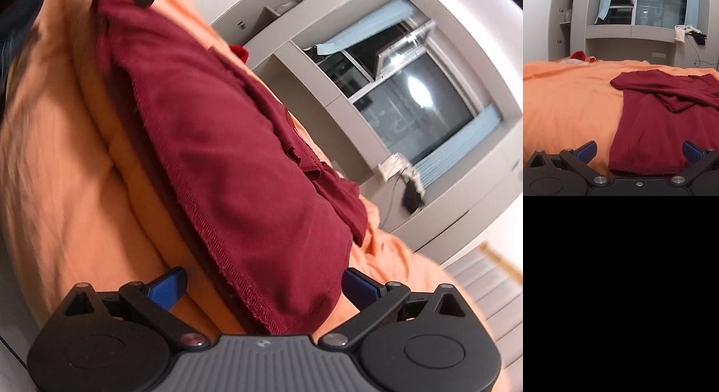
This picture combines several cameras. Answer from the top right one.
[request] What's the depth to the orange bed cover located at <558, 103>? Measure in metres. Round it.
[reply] 0.25 m
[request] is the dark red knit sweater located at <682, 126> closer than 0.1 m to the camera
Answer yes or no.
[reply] no
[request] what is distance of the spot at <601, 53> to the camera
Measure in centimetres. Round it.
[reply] 240 cm
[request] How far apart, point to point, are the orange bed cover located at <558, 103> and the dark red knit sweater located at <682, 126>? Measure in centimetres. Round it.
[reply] 25 cm
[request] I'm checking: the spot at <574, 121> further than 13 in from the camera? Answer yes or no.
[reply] no
